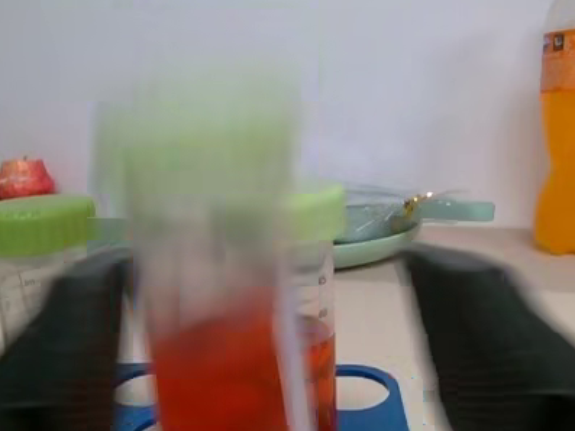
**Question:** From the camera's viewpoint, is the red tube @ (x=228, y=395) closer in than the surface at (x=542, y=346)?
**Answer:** No.

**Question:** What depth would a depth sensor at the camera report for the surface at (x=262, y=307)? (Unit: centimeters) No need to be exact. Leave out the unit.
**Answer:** 10

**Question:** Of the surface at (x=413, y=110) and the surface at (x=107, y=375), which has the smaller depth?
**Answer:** surface at (x=107, y=375)

